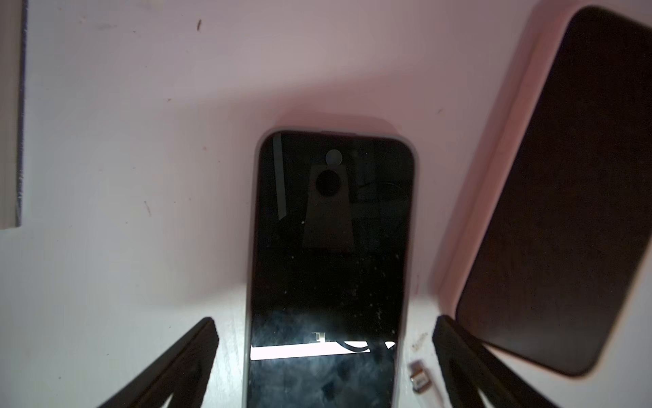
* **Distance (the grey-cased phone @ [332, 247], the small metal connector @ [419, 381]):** 3.3 in.
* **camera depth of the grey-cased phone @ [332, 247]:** 4.3 in.
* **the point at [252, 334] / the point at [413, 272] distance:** 3.4 in.
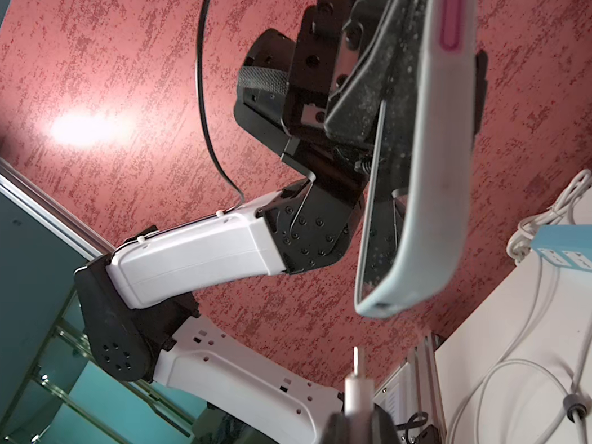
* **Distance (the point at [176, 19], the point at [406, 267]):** 27.8 in.
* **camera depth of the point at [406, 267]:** 2.6 in.
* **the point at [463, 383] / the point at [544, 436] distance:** 6.8 in.
